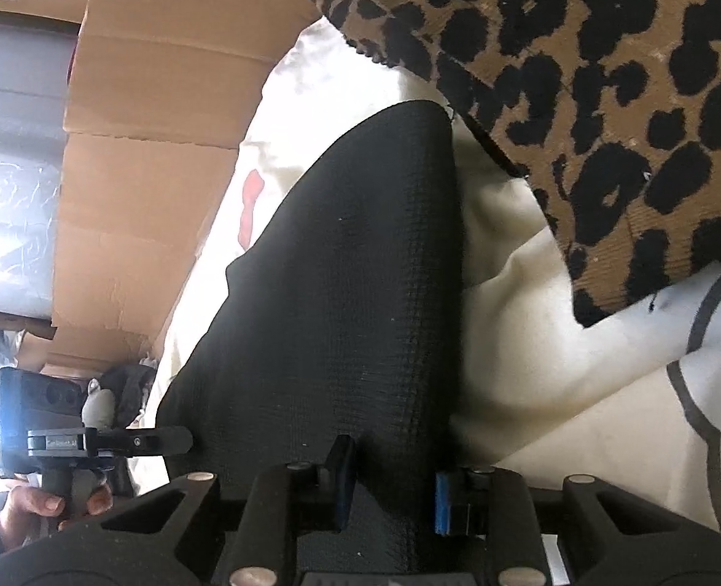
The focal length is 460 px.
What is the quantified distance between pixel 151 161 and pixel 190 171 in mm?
48

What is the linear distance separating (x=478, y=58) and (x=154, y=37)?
0.326 metres

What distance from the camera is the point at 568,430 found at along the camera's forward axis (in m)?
0.107

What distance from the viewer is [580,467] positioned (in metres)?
0.100

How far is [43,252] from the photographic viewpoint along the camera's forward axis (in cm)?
61.1

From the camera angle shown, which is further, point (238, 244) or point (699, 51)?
point (238, 244)

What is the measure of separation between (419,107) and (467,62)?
1.06 inches

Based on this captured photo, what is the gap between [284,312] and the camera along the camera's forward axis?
19.4 cm

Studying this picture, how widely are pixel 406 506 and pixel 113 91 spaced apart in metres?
0.421

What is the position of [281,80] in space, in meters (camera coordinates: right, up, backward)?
(-0.066, 0.174, -0.340)

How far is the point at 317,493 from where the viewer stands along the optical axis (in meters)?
0.093

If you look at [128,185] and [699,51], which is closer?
[699,51]

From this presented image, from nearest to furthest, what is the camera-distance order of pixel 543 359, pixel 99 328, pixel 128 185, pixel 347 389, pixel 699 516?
pixel 699 516
pixel 543 359
pixel 347 389
pixel 128 185
pixel 99 328

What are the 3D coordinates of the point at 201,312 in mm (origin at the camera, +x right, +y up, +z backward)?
(-163, -17, -448)

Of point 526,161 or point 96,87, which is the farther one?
point 96,87

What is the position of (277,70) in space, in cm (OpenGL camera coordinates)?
(-7.2, 18.7, -34.7)

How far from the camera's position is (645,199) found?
0.268 feet

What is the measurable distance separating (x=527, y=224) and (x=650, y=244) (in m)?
0.065

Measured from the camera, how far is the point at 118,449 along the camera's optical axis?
26.2cm

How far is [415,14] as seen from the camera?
0.406 ft

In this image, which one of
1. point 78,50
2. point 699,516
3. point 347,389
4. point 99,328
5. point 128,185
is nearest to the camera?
point 699,516

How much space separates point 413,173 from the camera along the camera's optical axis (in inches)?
5.65

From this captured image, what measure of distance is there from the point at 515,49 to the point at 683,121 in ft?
0.184
